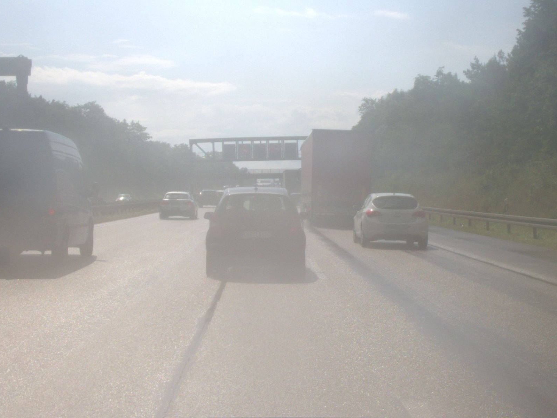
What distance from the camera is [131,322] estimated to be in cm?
1364

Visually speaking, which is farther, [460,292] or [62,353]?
[460,292]

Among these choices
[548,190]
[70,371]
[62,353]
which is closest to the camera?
[70,371]

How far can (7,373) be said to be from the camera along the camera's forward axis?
32.4 ft

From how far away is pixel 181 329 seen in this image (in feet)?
42.4

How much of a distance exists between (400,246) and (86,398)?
78.1ft

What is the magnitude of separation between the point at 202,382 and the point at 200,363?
40.4 inches

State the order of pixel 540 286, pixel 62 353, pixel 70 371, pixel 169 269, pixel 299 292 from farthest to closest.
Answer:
pixel 169 269 > pixel 540 286 > pixel 299 292 > pixel 62 353 > pixel 70 371

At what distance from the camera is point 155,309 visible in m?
15.2

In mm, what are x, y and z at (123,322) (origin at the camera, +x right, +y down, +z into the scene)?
(-1793, 1293, 13744)

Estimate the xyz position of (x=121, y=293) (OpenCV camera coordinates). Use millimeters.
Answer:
(-2343, 1249, 17796)

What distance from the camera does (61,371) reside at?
9.81 meters

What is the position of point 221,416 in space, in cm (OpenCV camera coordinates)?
(-39, 140, 809)

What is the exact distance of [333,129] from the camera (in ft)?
165

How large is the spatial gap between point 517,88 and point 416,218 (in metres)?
45.5

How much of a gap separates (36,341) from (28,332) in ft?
2.89

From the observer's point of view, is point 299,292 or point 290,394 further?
point 299,292

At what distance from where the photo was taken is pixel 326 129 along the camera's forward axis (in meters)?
50.2

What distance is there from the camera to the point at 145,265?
78.2 ft

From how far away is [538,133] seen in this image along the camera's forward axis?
226 ft

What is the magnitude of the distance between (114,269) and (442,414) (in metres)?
14.9

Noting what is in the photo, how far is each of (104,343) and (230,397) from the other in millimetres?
2807

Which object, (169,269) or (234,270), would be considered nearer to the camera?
(234,270)
